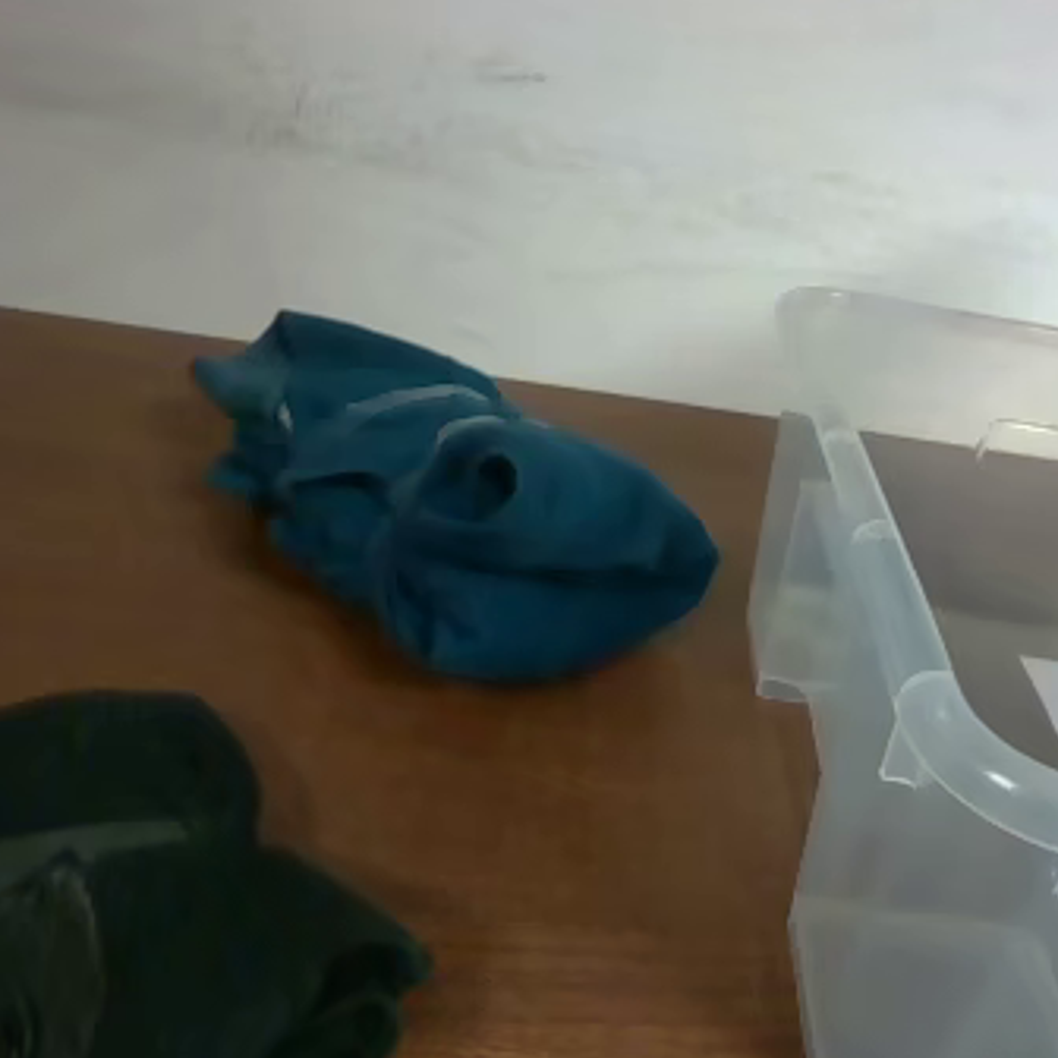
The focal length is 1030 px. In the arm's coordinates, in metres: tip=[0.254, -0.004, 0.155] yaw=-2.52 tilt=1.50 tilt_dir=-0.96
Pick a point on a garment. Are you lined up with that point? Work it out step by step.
Garment: at (517, 549)
Spot straight below the gripper: below the image
Offset right in the image ≈ -0.011 m
Offset up in the image ≈ 0.243 m
Image right, in the arm's axes = (cos(yaw), sin(yaw)) = (cos(-2.52), sin(-2.52)) = (-0.813, -0.582)
Image up, in the arm's axes = (-sin(yaw), cos(yaw)) = (0.582, -0.813)
Move = offset right × image right + offset up × image up = -0.011 × (-0.813, -0.582) + 0.243 × (0.582, -0.813) = (0.150, -0.191) m
Goal = tip + move = (0.254, -0.004) + (0.150, -0.191) = (0.404, -0.195) m
Length of the move = √(0.150² + (-0.191)²) = 0.243 m
Lined up (within 0.02 m)? 0.243 ≥ 0.02, so no
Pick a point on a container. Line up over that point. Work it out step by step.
Container: at (1009, 637)
Spot straight below the gripper: below the image
Offset right in the image ≈ 0.208 m
Offset up in the image ≈ 0.300 m
Image right, in the arm's axes = (cos(yaw), sin(yaw)) = (cos(-2.52), sin(-2.52)) = (-0.813, -0.582)
Image up, in the arm's axes = (-sin(yaw), cos(yaw)) = (0.582, -0.813)
Move = offset right × image right + offset up × image up = 0.208 × (-0.813, -0.582) + 0.300 × (0.582, -0.813) = (0.005, -0.365) m
Goal = tip + move = (0.254, -0.004) + (0.005, -0.365) = (0.259, -0.369) m
Length of the move = √(0.005² + (-0.365)²) = 0.365 m
Lined up already (within 0.02 m)? 0.365 ≥ 0.02, so no
